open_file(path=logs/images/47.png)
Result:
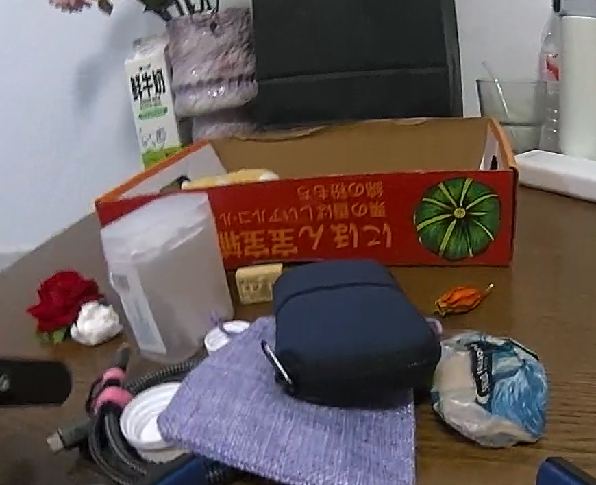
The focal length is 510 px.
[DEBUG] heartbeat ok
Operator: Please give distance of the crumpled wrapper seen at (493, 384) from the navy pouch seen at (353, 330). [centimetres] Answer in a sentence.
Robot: It comes to 6.5 cm.
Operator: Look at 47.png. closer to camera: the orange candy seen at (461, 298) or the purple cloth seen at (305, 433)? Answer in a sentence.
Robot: The purple cloth sits closer.
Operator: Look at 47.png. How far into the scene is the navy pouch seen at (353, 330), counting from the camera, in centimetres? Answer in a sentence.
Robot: Its depth is about 21.5 cm.
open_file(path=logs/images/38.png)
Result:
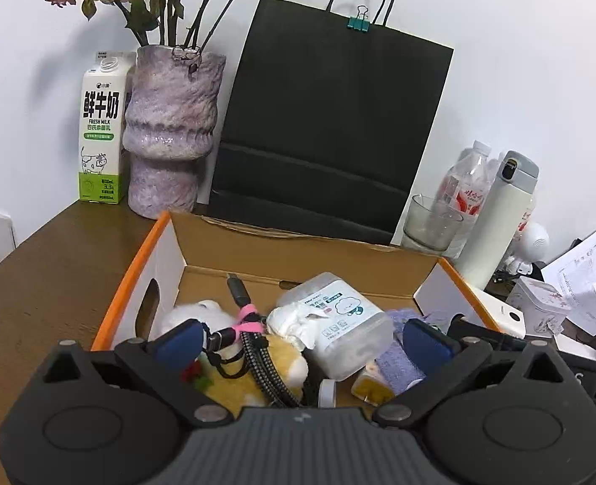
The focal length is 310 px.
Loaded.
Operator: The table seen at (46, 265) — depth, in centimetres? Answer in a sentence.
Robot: The table seen at (46, 265) sits about 27.8 cm away.
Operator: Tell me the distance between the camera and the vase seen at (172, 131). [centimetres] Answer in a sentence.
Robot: The depth is 35.9 cm.
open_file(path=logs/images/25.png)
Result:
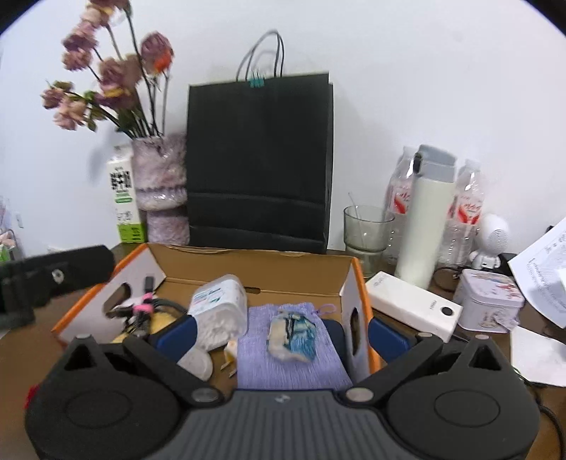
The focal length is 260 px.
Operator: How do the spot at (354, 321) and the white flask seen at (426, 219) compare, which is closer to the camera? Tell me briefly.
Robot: The spot at (354, 321), it seems.
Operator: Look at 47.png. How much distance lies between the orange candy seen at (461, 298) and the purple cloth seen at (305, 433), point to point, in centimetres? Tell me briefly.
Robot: approx 14.2 cm
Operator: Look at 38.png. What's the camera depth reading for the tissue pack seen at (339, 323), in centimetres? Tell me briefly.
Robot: Depth: 23.0 cm.
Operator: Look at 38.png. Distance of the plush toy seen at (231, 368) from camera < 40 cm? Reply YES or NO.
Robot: YES
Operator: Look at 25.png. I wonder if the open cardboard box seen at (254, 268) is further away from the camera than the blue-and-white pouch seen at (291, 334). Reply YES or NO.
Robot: YES
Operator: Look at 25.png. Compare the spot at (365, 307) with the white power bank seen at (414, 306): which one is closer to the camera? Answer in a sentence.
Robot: It looks like the spot at (365, 307) is nearer.
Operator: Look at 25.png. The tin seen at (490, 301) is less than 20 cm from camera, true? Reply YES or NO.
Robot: NO
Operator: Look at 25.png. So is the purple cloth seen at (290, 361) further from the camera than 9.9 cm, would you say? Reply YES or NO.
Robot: YES
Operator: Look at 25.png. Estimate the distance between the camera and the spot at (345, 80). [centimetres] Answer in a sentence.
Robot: I'd estimate 40.1 cm.
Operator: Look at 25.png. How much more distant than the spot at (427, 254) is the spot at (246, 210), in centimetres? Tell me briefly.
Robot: About 8.7 cm further away.
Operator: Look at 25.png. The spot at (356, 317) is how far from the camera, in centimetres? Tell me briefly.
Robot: Looks like 28.9 cm.
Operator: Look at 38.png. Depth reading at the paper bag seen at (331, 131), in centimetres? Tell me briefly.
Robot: About 37.6 cm.
